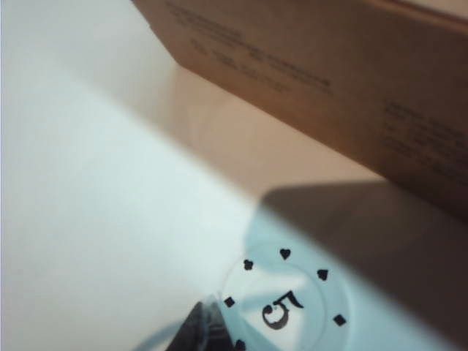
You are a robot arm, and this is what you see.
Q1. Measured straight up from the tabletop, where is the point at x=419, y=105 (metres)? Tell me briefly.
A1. It's 0.041 m up.

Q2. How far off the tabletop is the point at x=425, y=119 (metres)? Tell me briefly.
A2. Its height is 0.038 m.

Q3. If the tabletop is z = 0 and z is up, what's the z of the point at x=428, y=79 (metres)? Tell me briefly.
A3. Its height is 0.048 m.

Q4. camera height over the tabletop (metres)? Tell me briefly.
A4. It's 0.098 m up.

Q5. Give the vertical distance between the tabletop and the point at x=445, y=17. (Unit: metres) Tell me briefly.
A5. It's 0.060 m up.

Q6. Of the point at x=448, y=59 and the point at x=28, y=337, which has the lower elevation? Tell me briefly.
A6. The point at x=28, y=337 is lower.

